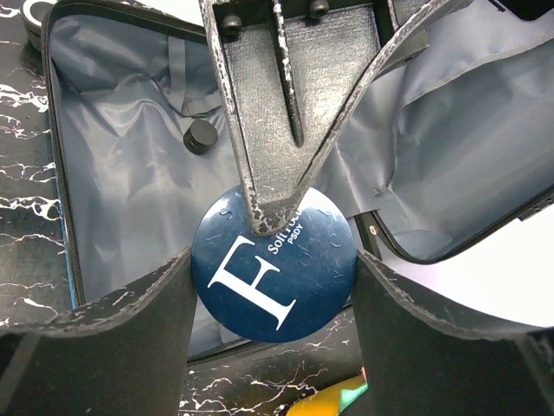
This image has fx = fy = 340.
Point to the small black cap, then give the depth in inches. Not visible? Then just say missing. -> 201,136, 20.2 inches
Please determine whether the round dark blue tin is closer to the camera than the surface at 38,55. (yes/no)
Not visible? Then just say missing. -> yes
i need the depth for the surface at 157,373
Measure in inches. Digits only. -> 3.5
